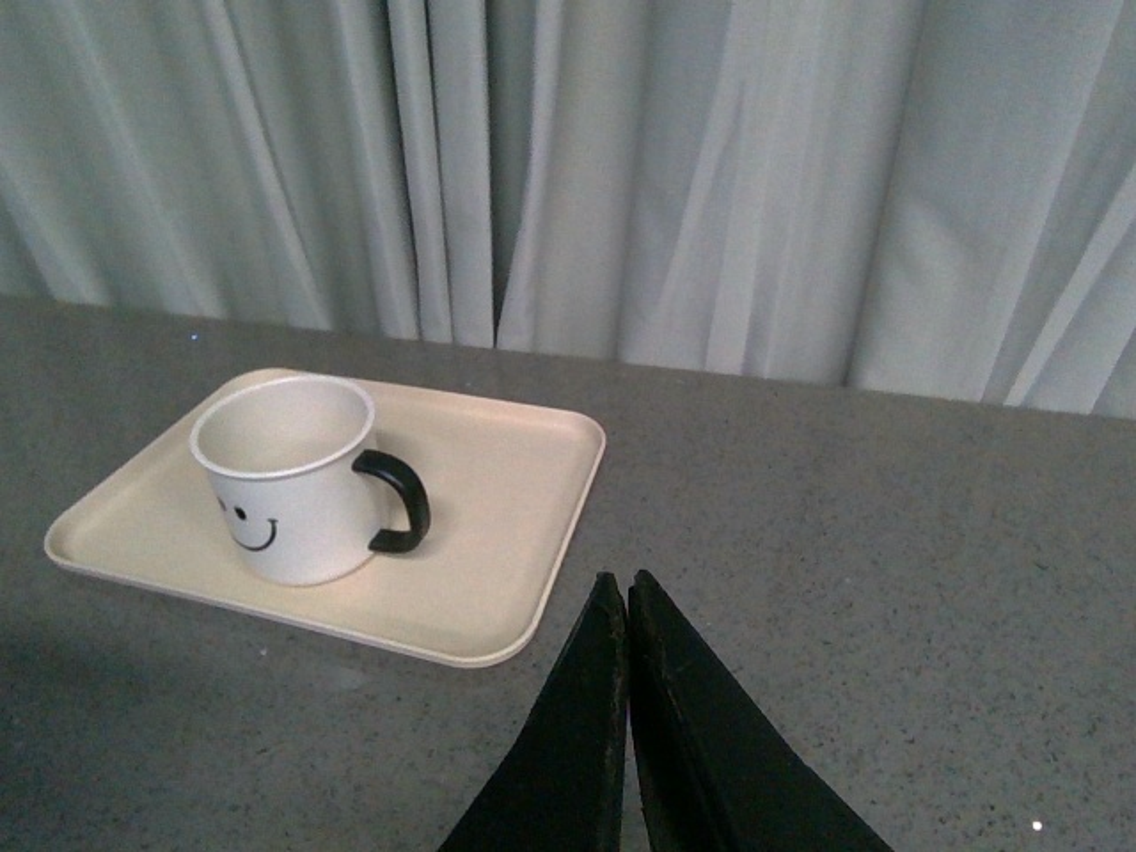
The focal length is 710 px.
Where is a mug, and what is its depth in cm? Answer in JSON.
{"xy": [286, 451], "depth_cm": 42.1}
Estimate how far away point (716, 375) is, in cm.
58.9
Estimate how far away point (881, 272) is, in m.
0.51
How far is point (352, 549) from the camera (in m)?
0.39
